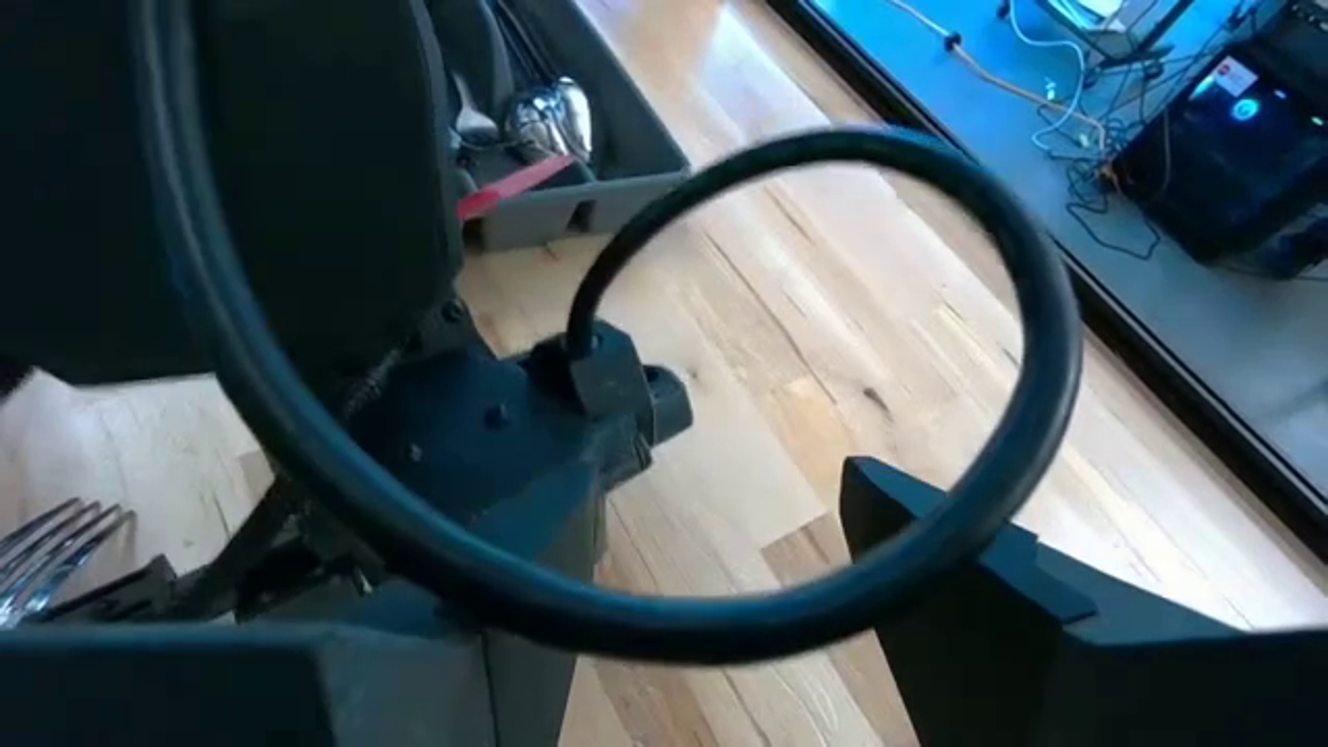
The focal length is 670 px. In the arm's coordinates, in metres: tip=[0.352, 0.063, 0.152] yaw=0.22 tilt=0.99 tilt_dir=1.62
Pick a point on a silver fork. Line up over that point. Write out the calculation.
Silver fork: at (48, 548)
Where the gripper would land: (578, 682)
Error right in the picture ≈ -0.182 m
Error up in the picture ≈ 0.031 m
Picture right, in the arm's axes = (cos(yaw), sin(yaw)) = (cos(0.22), sin(0.22)) = (0.976, 0.218)
Picture up, in the arm's axes = (-sin(yaw), cos(yaw)) = (-0.218, 0.976)
Move = error right × picture right + error up × picture up = -0.182 × (0.976, 0.218) + 0.031 × (-0.218, 0.976) = (-0.184, -0.009) m
New position = tip + move = (0.352, 0.063) + (-0.184, -0.009) = (0.168, 0.054) m
Length of the move = √((-0.184)² + (-0.009)²) = 0.184 m
Lined up to begin with (within 0.02 m)? 0.184 ≥ 0.02, so no
